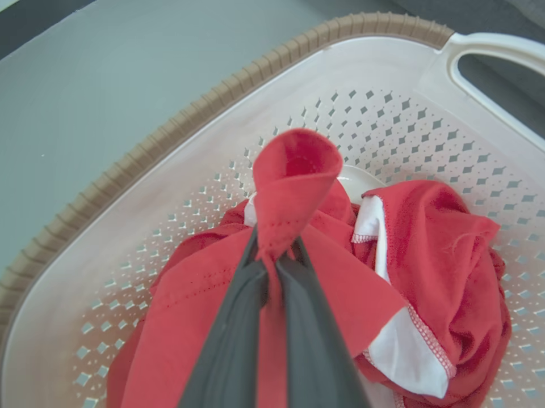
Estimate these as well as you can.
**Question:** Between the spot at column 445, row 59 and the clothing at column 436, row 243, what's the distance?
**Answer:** 10.5 centimeters

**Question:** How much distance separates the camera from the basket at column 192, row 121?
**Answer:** 13.0 centimeters

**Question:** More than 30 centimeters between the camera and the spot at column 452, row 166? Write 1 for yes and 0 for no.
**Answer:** 0

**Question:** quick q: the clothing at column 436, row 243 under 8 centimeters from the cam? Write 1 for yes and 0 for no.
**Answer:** 0

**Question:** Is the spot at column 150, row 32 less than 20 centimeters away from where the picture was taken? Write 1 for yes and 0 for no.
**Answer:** 0

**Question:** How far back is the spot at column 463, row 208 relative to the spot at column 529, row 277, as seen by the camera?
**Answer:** 3.0 centimeters

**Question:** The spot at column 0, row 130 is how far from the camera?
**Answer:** 25.9 centimeters

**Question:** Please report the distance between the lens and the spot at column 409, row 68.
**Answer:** 16.3 centimeters

